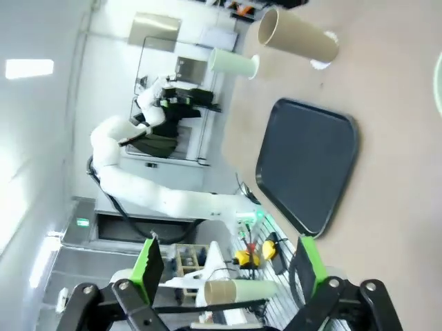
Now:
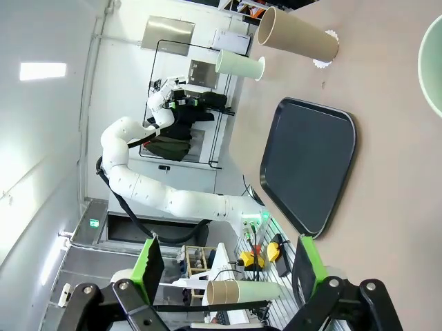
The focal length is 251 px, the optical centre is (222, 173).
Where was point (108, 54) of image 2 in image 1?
[95, 51]
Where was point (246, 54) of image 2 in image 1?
[234, 51]
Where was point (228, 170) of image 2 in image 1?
[218, 168]
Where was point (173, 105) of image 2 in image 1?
[164, 104]
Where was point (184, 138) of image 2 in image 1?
[171, 136]
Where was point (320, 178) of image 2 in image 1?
[320, 179]
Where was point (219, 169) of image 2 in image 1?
[207, 166]
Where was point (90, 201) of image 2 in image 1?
[77, 200]
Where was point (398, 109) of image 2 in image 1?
[400, 114]
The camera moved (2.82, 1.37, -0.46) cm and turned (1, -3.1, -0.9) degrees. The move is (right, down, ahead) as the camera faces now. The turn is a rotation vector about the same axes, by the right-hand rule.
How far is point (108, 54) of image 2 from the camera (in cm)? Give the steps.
In image 1: (95, 51)
Lens distortion: too large to triangulate
Depth by eye ≈ 349.2 cm
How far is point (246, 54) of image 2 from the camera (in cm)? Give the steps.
In image 1: (234, 51)
Lens distortion: too large to triangulate
Depth by eye ≈ 382.2 cm
